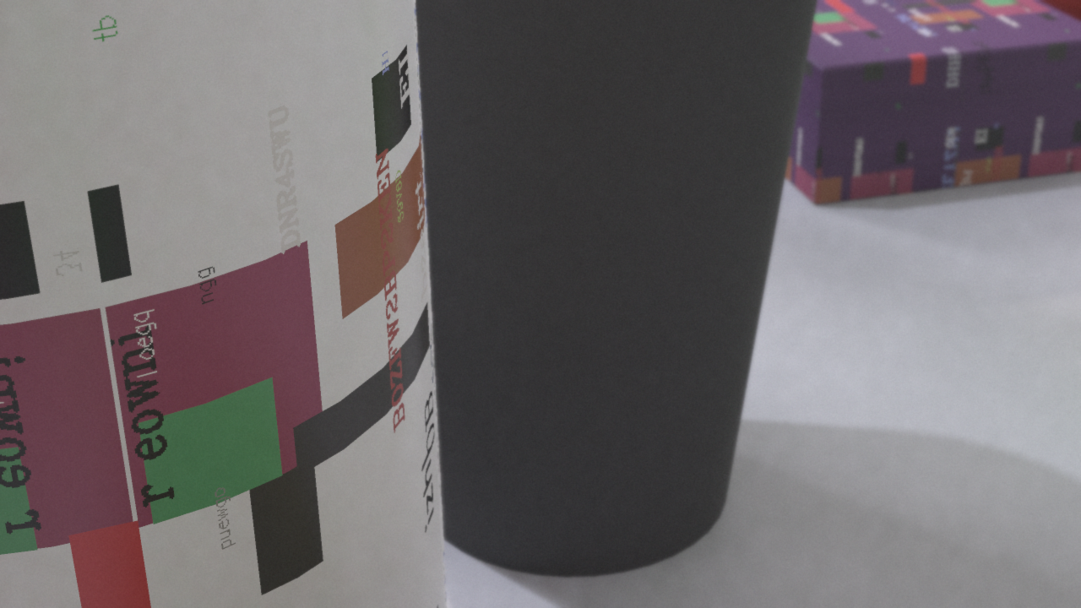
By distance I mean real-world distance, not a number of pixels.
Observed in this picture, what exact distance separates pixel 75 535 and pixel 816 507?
183 mm

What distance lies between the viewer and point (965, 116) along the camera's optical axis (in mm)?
429

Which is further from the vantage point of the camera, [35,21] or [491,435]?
[491,435]

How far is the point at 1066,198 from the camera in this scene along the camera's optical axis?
1.414 feet

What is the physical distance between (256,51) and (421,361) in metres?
0.050

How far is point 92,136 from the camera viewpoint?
0.434 ft

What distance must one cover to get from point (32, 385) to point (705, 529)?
17.5 centimetres

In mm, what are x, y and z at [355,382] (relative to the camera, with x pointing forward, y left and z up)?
(162, 19, -8)

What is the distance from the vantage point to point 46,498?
0.473ft

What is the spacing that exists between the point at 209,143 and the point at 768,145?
134 millimetres

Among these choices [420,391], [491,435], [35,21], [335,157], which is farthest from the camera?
[491,435]

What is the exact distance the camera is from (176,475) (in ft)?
0.488

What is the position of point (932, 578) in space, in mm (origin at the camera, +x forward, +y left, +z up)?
(282, -68, -48)

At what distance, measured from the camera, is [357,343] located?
0.161 metres

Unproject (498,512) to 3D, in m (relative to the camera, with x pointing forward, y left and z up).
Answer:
(0.280, 0.007, -0.036)

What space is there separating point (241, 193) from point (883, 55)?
0.305 m

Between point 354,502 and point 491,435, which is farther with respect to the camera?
point 491,435

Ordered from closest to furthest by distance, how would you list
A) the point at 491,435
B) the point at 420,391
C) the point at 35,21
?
1. the point at 35,21
2. the point at 420,391
3. the point at 491,435

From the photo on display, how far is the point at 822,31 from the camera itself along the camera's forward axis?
0.438 metres

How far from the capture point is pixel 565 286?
0.251 m

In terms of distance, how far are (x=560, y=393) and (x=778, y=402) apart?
88 millimetres

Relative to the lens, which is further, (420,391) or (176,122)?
(420,391)

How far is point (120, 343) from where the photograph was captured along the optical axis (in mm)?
141
